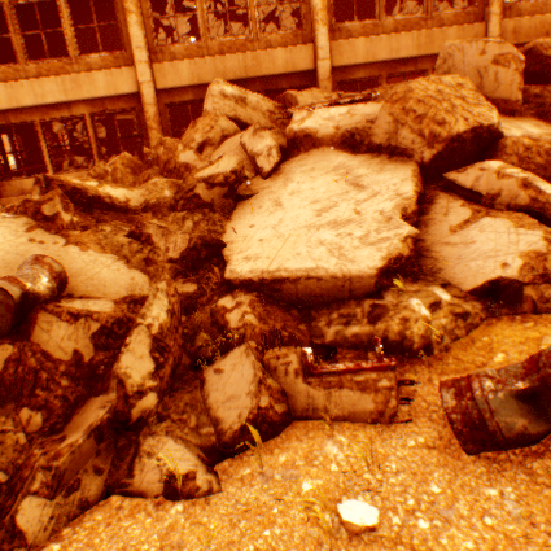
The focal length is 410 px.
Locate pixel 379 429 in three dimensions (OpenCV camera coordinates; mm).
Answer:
(845, 1258, 3675)

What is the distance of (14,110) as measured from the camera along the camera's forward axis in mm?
10651

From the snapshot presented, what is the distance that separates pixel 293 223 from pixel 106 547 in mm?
4084

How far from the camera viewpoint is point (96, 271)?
5226mm

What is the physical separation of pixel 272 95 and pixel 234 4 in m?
4.18

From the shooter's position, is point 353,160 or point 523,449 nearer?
point 523,449

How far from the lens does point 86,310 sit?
419 centimetres

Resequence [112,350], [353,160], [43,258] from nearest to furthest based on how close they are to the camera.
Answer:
1. [112,350]
2. [43,258]
3. [353,160]

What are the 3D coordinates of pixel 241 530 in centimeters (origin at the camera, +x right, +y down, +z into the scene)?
(-23, 159, 278)

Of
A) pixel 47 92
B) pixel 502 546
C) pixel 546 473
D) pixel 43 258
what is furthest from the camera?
pixel 47 92

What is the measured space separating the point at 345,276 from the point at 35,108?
422 inches

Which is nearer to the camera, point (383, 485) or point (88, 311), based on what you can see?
point (383, 485)

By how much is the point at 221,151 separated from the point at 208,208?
9.92 ft

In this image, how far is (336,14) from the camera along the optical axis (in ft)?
58.1

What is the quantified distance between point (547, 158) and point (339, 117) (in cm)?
355

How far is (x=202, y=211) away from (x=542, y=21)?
40.1 feet

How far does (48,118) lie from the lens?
35.6 ft

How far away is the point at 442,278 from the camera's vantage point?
4886 millimetres

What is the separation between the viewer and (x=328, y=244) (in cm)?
506

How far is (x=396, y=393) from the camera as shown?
3.72 meters

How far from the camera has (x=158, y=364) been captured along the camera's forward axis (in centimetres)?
378

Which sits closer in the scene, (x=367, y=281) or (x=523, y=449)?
(x=523, y=449)

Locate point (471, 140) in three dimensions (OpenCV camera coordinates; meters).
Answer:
(2.93, -2.07, 6.33)
